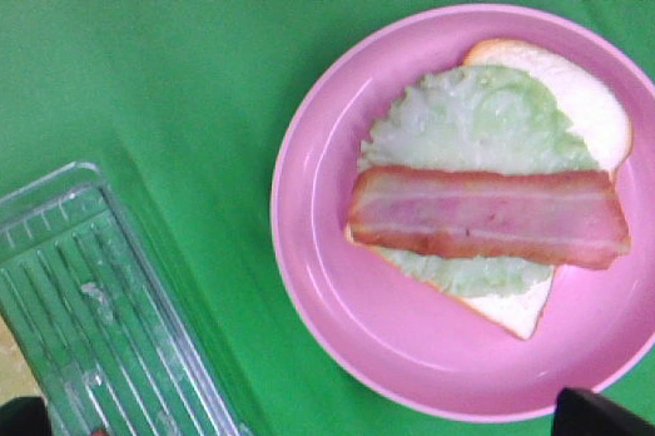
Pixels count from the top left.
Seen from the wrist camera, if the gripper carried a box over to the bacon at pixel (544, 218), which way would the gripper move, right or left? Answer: right
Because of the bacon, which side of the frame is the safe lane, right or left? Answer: left
